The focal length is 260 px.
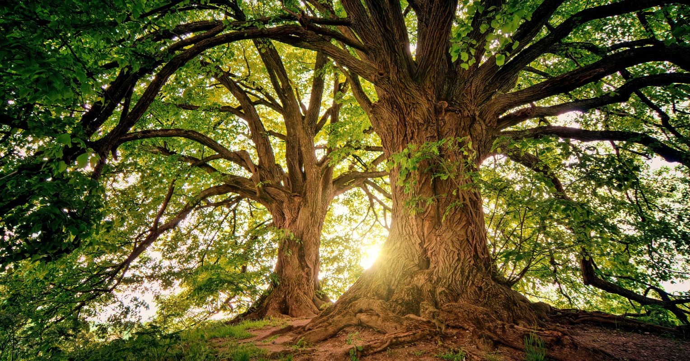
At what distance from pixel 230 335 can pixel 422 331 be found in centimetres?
318

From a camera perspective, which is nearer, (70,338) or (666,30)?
(70,338)

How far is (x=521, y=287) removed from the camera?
14.5 feet

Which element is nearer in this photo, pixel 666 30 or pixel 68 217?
pixel 68 217

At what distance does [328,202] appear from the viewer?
8.47 metres

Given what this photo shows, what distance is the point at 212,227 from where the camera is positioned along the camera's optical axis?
28.3ft

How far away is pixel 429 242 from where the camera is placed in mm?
3705

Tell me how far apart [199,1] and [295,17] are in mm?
1699

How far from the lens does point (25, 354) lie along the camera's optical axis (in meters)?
3.41

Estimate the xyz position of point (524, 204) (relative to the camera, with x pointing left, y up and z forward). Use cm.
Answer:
(-200, -26, 292)

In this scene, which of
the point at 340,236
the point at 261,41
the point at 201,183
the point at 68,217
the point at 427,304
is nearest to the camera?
the point at 68,217

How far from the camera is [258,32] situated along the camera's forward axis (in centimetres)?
386

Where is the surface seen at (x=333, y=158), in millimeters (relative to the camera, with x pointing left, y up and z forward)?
(260, 486, 5699)

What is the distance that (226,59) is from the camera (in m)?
7.39

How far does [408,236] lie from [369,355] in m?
1.70

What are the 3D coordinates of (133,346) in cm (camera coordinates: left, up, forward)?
(244, -192, 303)

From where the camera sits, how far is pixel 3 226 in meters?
2.07

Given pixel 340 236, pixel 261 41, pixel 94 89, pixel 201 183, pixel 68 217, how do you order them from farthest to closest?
pixel 340 236 > pixel 201 183 > pixel 261 41 > pixel 94 89 > pixel 68 217

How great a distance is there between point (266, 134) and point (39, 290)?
6064mm

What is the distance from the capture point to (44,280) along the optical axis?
5594 millimetres

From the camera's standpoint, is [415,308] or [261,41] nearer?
[415,308]

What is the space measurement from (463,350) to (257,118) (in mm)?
7157

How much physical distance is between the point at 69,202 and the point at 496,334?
4.04 meters
